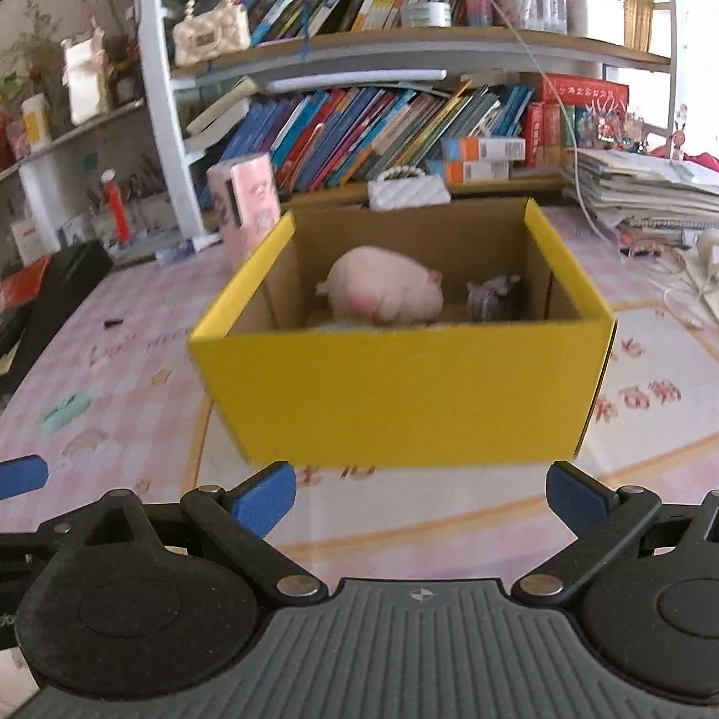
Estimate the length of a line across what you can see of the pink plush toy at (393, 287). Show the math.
Actual span ~ 10.8 cm
Edges: (325, 280), (441, 292)
Apparent span = sqrt((441 - 325)**2 + (292 - 280)**2) = 117 px
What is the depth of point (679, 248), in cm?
53.4
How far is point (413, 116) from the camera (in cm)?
65.2
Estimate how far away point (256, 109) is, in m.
0.595
